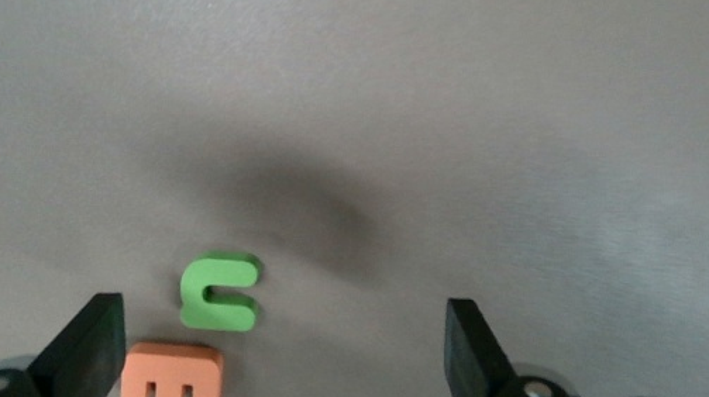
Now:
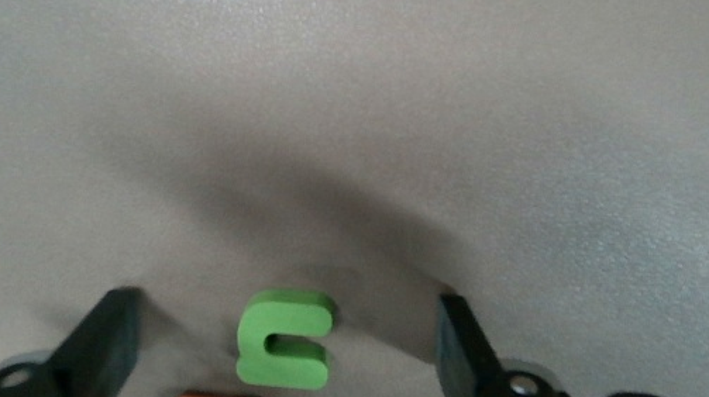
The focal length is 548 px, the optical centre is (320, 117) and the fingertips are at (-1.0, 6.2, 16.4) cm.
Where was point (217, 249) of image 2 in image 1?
[167, 219]
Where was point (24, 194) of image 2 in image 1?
[6, 177]
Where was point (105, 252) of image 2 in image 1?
[73, 223]
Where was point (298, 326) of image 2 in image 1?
[229, 278]
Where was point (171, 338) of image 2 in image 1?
[127, 292]
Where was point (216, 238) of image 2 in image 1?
[167, 211]
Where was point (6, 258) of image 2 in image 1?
out of view
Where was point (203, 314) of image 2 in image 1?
[153, 270]
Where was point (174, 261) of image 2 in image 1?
[130, 229]
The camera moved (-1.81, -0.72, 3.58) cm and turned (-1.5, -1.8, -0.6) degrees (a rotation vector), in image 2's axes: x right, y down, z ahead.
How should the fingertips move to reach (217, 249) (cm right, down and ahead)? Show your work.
Same point in image 1: (167, 219)
Lens distortion: small
Corrected for the turn = (167, 219) rotated by (1.5, 1.8, 0.6) degrees = (185, 202)
Shift in y = 202 - 249 = -47 px
Pixels from centre = 202 - 117 = 85 px
Depth = (focal length * move down - pixels from centre * move ahead) / shift = (548 * (-0.72) - 85 * 3.58) / (-47) = (-394.56 - 304.3) / (-47) = -698.86 / (-47) = 14.9 cm
Right of the camera = (x - centre x) * depth / focal length = (217 - 320) * 14.9 / 548 = -2.8 cm
Down from the camera = (y - centre y) * depth / focal length = (249 - 117) * 14.9 / 548 = 3.6 cm
From the fingertips = (right, down, depth) - fingertips = (-2.8, 3.6, 14.9) - (-1.0, 6.2, 16.4) = (-1.8, -2.6, -1.5) cm
If I closed now, would that point be between the fingertips? no
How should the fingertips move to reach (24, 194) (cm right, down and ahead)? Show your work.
Same point in image 1: (6, 177)
Lens distortion: small
Corrected for the turn = (6, 177) rotated by (1.5, 1.8, 0.6) degrees = (29, 158)
Shift in y = 158 - 194 = -36 px
Pixels from centre = 158 - 117 = 41 px
Depth = (focal length * move down - pixels from centre * move ahead) / shift = (548 * (-0.72) - 41 * 3.58) / (-36) = (-394.56 - 146.78) / (-36) = -541.34 / (-36) = 15.0 cm
Right of the camera = (x - centre x) * depth / focal length = (24 - 320) * 15.0 / 548 = -8.1 cm
Down from the camera = (y - centre y) * depth / focal length = (194 - 117) * 15.0 / 548 = 2.1 cm
From the fingertips = (right, down, depth) - fingertips = (-8.1, 2.1, 15.0) - (-1.0, 6.2, 16.4) = (-7.1, -4.1, -1.4) cm
If I closed now, would that point be between the fingertips? no
